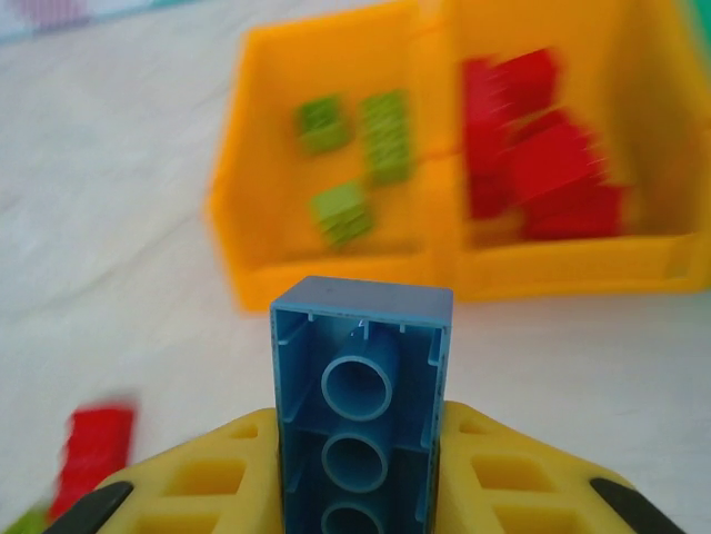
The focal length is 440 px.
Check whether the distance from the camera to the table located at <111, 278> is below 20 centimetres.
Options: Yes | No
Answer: No
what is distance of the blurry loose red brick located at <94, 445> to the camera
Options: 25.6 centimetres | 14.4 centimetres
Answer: 25.6 centimetres
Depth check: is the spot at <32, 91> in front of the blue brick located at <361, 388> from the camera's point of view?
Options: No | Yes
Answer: No
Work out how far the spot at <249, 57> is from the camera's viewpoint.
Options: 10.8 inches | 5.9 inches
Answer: 10.8 inches
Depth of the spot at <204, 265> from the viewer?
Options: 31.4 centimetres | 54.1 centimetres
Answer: 31.4 centimetres
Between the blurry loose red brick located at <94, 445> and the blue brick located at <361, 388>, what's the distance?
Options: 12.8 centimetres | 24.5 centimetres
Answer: 24.5 centimetres
